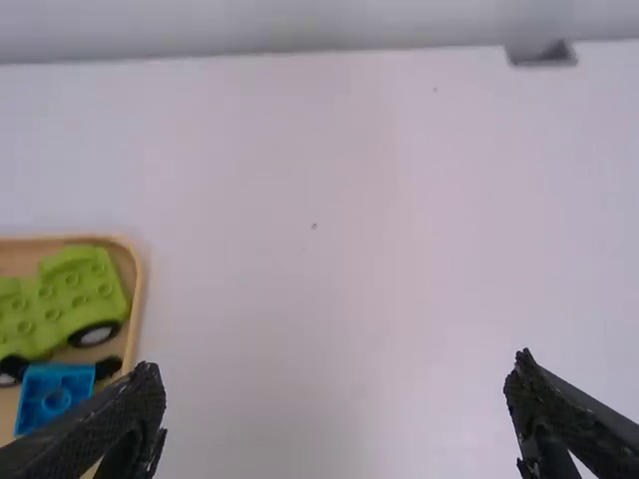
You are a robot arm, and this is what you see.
> Does the point at [318, 86] appear deeper in the image than the blue block at [54, 396]? Reply YES or NO.
YES
> Please tell me the depth of the lime green build at [86, 289] as seen from the camera. Use centimeters.
24.1
> How much distance separates the camera from the point at [501, 67] in centimeters?
35.5
